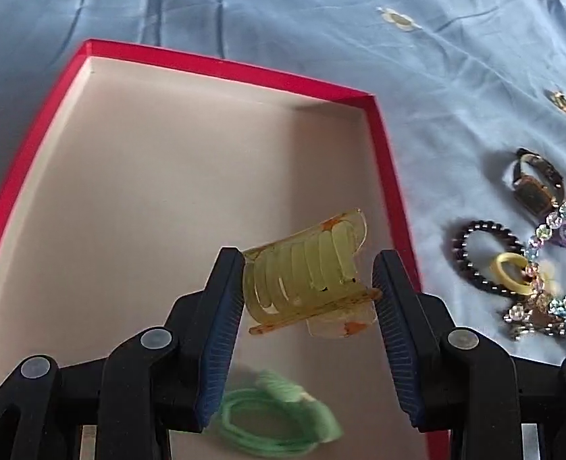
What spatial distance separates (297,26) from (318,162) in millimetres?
150

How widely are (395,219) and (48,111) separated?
0.210 meters

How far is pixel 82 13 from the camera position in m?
0.314

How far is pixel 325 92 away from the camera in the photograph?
285 millimetres

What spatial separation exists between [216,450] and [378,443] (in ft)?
0.246

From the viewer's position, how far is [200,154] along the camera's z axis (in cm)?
24.9

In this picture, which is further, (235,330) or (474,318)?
(474,318)

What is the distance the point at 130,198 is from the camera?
0.219 metres

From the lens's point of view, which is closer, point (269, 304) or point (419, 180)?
point (269, 304)

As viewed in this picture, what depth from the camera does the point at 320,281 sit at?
0.365ft

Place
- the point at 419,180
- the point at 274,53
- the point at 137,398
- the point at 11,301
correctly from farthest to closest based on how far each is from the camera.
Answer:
the point at 274,53, the point at 419,180, the point at 11,301, the point at 137,398

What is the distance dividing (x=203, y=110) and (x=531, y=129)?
0.993 ft

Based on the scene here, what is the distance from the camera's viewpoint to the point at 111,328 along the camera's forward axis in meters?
0.180

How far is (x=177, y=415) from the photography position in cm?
7.4

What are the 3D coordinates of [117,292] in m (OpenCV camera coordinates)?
(-0.080, 0.032, 0.190)

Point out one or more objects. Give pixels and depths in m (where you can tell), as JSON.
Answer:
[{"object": "red box", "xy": [381, 151], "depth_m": 0.262}, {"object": "green hair tie", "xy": [277, 427]}]

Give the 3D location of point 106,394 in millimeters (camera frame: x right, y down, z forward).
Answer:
(-33, 32, 69)

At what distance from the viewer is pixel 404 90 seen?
319 millimetres
